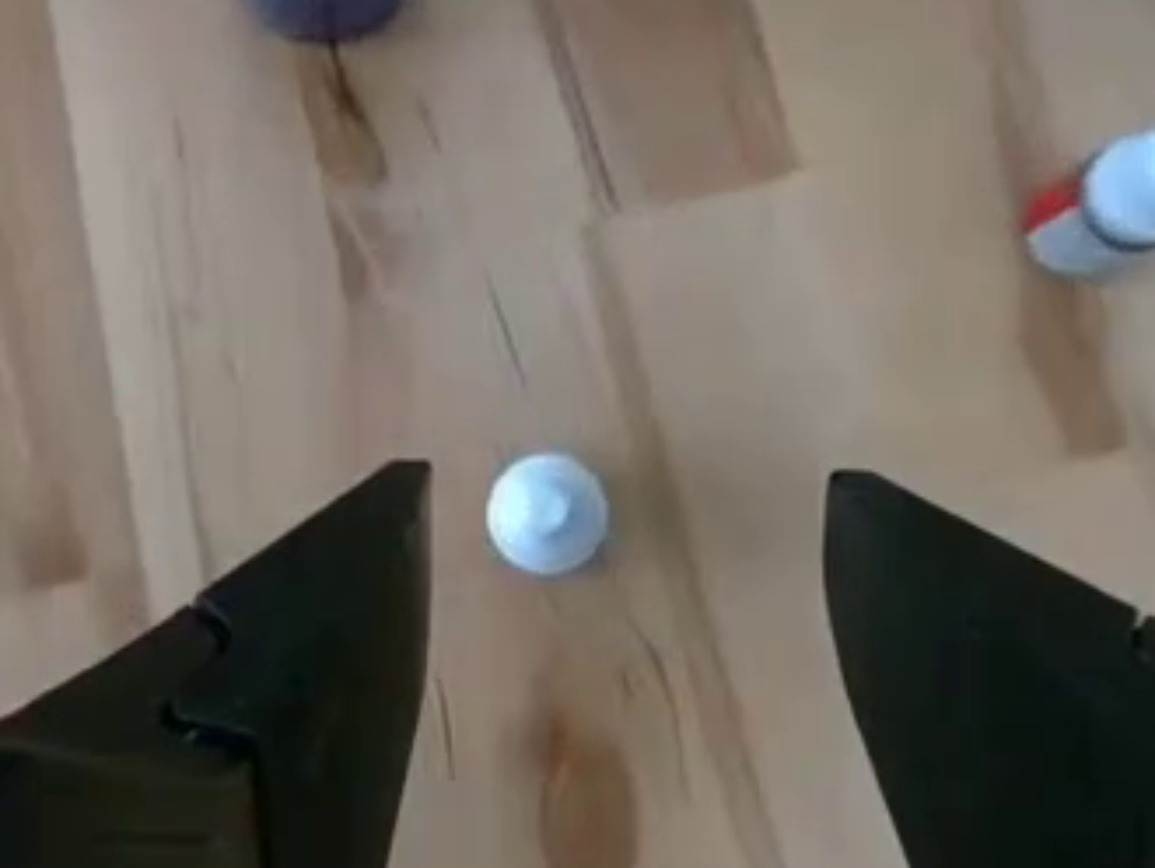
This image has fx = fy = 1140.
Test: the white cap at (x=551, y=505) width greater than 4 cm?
no
